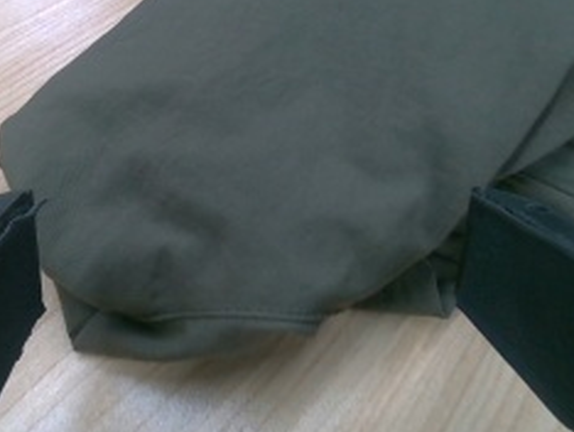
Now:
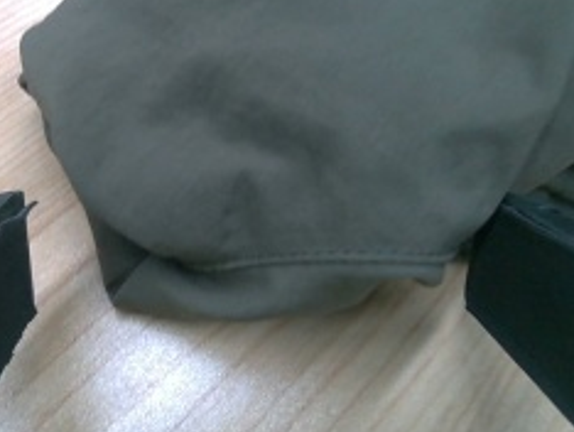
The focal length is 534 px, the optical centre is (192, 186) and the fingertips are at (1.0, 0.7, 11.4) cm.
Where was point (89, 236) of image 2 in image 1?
[55, 291]
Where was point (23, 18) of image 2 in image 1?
[2, 99]
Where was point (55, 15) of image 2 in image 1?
[25, 110]
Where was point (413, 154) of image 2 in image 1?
[285, 238]
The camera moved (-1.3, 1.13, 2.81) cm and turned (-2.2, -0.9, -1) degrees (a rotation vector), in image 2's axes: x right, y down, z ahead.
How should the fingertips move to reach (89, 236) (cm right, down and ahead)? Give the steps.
In image 1: (55, 291)
Lens distortion: small
Corrected for the turn = (55, 291) rotated by (2.2, 0.9, 1) degrees = (63, 267)
Disparity in y = 267 − 236 = 31 px
Pixels from centre = 267 − 186 = 81 px
Depth = (focal length × move down − pixels from centre × move ahead) / disparity = (534 × 1.13 − 81 × 2.81) / 31 = (603.42 − 227.61) / 31 = 375.81 / 31 = 12.1 cm
Right of the camera = (x − centre x) × depth / focal length = (89 − 192) × 12.1 / 534 = -2.3 cm
Down from the camera = (y − centre y) × depth / focal length = (236 − 186) × 12.1 / 534 = 1.1 cm
Offset = (right, down, depth) − fingertips = (-2.3, 1.1, 12.1) − (1.0, 0.7, 11.4) = (-3.3, 0.4, 0.7) cm
Is that point where the fingertips would close? maybe
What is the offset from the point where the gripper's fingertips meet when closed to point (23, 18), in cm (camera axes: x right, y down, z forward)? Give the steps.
In image 1: (2, 99)
Lens distortion: small
Corrected for the turn = (2, 99) rotated by (2.2, 0.9, 1) degrees = (12, 75)
Disparity in y = 75 − 18 = 57 px
Pixels from centre = 75 − 186 = -111 px
Depth = (focal length × move down − pixels from centre × move ahead) / disparity = (534 × 1.13 − (-111) × 2.81) / 57 = (603.42 − (-311.91)) / 57 = 915.33 / 57 = 16.1 cm
Right of the camera = (x − centre x) × depth / focal length = (23 − 192) × 16.1 / 534 = -5.1 cm
Down from the camera = (y − centre y) × depth / focal length = (18 − 186) × 16.1 / 534 = -5.1 cm
Offset = (right, down, depth) − fingertips = (-5.1, -5.1, 16.1) − (1.0, 0.7, 11.4) = (-6.1, -5.8, 4.7) cm
Is that point where the fingertips would close? no
